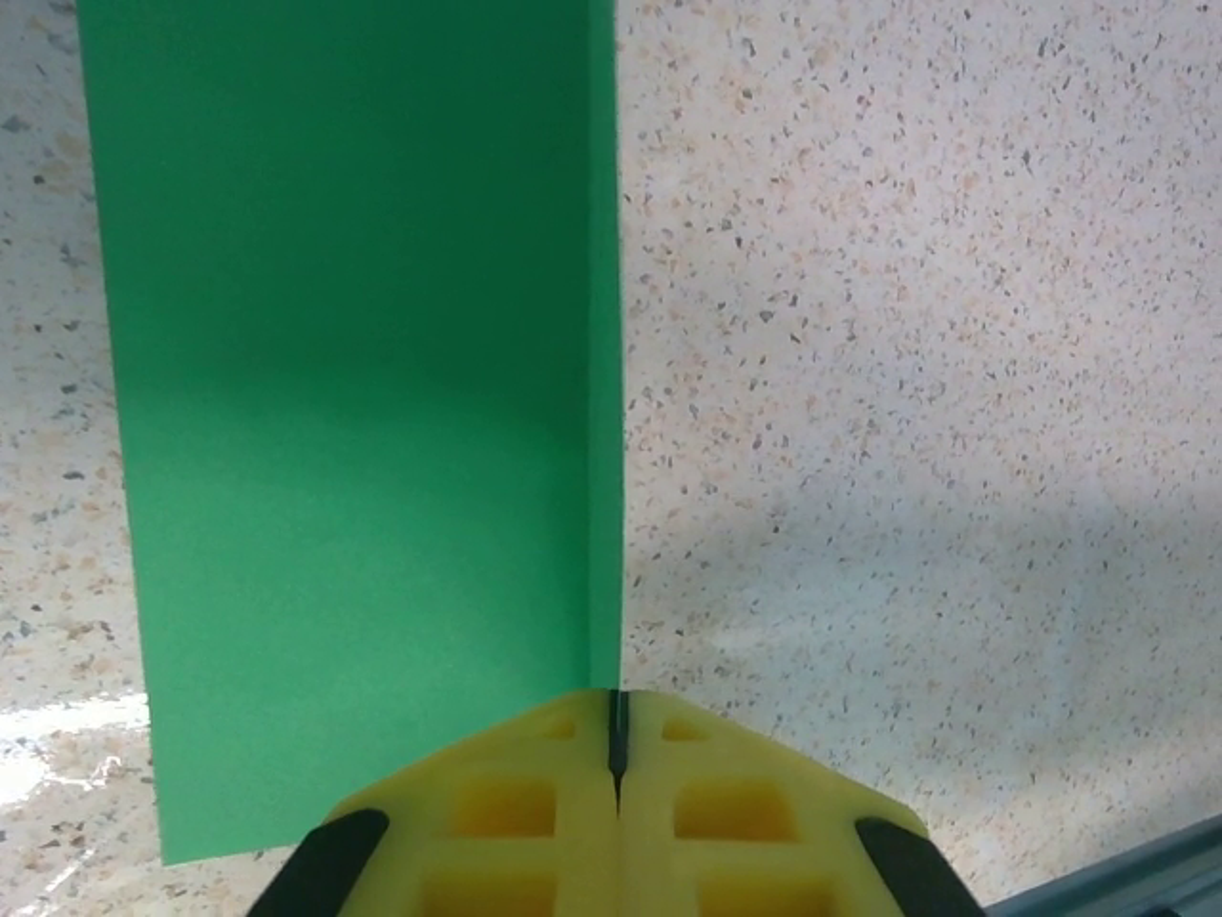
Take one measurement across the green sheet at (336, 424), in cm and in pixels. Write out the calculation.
True size ≈ 10.5 cm
Edge pixels: (120, 431), (618, 415)
Apparent size = sqrt((618 - 120)^2 + (431 - 415)^2) = 498 px
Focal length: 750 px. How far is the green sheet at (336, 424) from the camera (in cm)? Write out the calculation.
Depth = focal length * true size / apparent size = 750 * 10.5 / 498 = 15.8 cm
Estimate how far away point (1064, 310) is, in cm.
25.7
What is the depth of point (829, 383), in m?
0.214
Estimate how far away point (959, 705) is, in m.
0.275
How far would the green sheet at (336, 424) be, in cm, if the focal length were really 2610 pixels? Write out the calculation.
Depth = focal length * true size / apparent size = 2610 * 10.5 / 498 = 55.0 cm
